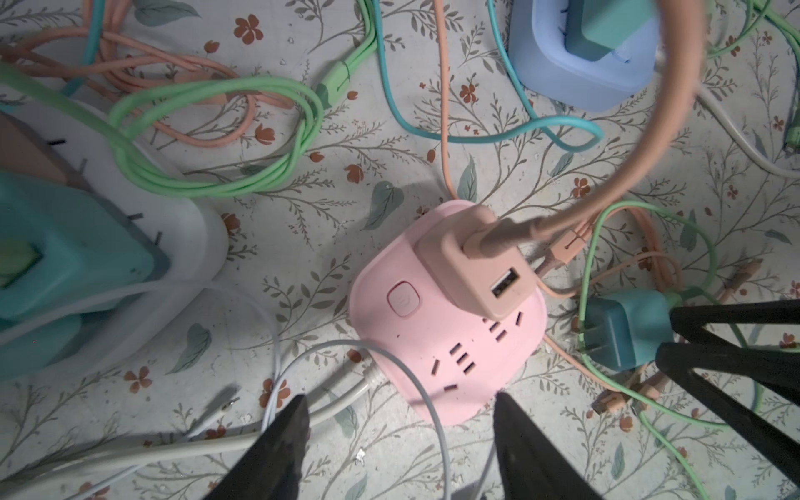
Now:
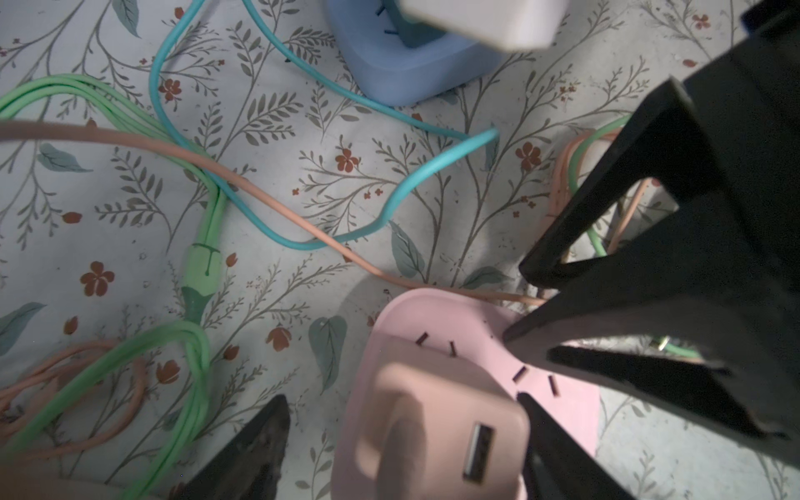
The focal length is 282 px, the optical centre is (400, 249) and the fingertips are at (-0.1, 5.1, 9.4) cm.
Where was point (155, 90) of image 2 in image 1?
out of view
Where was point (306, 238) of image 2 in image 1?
[411, 123]
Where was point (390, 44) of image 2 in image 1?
[556, 38]
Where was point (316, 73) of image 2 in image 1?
[489, 16]
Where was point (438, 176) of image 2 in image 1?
[519, 153]
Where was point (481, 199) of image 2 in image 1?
[535, 190]
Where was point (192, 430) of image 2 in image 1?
[270, 183]
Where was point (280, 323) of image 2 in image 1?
[360, 164]
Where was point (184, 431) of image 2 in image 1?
[266, 179]
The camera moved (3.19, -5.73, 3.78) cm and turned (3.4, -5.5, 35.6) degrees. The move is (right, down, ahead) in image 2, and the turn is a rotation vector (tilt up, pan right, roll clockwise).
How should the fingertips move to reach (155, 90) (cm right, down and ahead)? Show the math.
Match in image 1: out of view, so can't triangulate
Depth by eye: about 15.5 cm
Right of the camera: about -13.5 cm
Down from the camera: about -8.2 cm
Offset = (right, down, depth) - fingertips = (-13.5, -8.2, 15.5) - (-0.1, 5.1, 9.4) = (-13.4, -13.3, 6.1) cm
Would the fingertips close on that exact spot? no
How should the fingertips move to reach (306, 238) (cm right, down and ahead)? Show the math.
Match in image 1: (411, 123)
Lens distortion: small
With the camera's turn undone = (411, 123) rotated by (-3.4, 5.5, -35.6) degrees = (367, 151)
Disparity in y = 151 - 238 = -87 px
Pixels from centre = 151 - 249 = -98 px
Depth = (focal length * move down - pixels from centre * move ahead) / disparity = (282 * (-5.73) - (-98) * 3.78) / (-87) = (-1615.86 - (-370.44)) / (-87) = -1245.42 / (-87) = 14.3 cm
Right of the camera = (x - centre x) * depth / focal length = (306 - 400) * 14.3 / 282 = -4.8 cm
Down from the camera = (y - centre y) * depth / focal length = (238 - 249) * 14.3 / 282 = -0.6 cm
Offset = (right, down, depth) - fingertips = (-4.8, -0.6, 14.3) - (-0.1, 5.1, 9.4) = (-4.7, -5.7, 4.9) cm
Would the fingertips close on that exact spot? no
